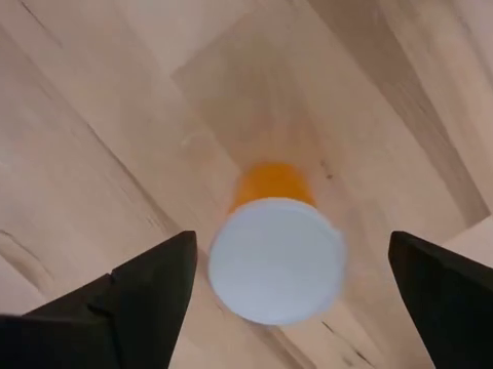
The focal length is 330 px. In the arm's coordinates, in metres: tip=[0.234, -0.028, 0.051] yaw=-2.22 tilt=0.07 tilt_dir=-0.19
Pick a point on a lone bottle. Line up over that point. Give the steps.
Lone bottle: pixel (275, 251)
Spot straight below the gripper: (298, 243)
Offset right in the image: about -0.007 m
Offset up in the image: about -0.002 m
Image right, in the arm's axes = (cos(yaw), sin(yaw)) = (cos(-2.22), sin(-2.22)) = (-0.605, -0.797)
Image up, in the arm's axes = (-sin(yaw), cos(yaw)) = (0.797, -0.605)
Move = offset right * image right + offset up * image up = -0.007 * (-0.605, -0.797) + (-0.002) * (0.797, -0.605) = (0.003, 0.007) m
Goal = tip + move = (0.234, -0.028) + (0.003, 0.007) = (0.237, -0.021) m
Distance to move = sqrt(0.003^2 + 0.007^2) = 0.008 m
Lined up to begin with (within 0.02 m)? 0.008 < 0.02, so yes
